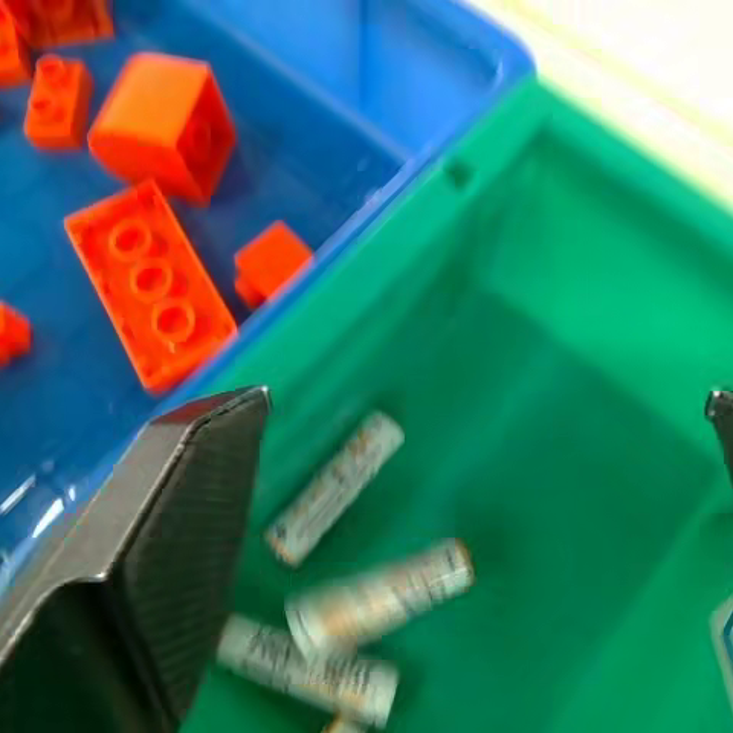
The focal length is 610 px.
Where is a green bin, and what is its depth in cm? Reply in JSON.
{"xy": [547, 309], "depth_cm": 19.7}
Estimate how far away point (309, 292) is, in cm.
12.8
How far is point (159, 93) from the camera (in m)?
0.192
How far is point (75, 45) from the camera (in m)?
0.234
